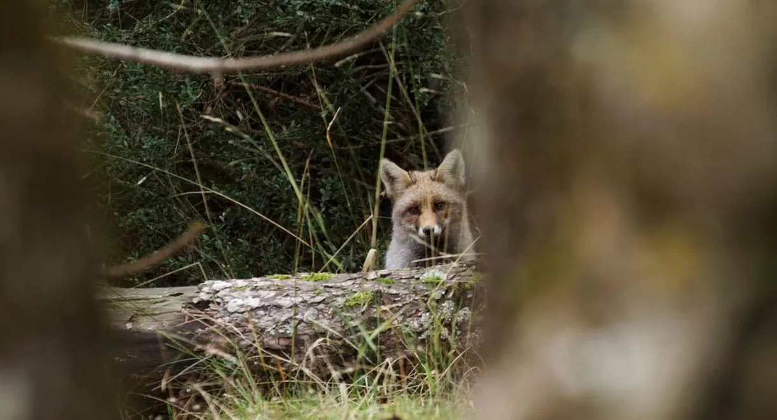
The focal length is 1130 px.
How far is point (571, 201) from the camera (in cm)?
92.8
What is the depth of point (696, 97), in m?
0.91
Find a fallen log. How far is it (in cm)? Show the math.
Pixel: (292, 323)
Edge pixels: (114, 338), (477, 307)
Span in pixels = √((477 − 114)² + (338 − 307)²) = 364 px
Actual span ≈ 52.7 cm
Depth = focal length × actual span ÷ span in pixels = 1130 × 52.7 ÷ 364 = 163.6 cm
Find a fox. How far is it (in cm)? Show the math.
Pixel: (427, 214)
Edge pixels: (424, 265), (449, 152)
Span in pixels = √((449 − 424)² + (265 − 152)²) = 116 px
Actual span ≈ 21.3 cm
Depth = focal length × actual span ÷ span in pixels = 1130 × 21.3 ÷ 116 = 207.5 cm
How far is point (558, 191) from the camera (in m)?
0.93
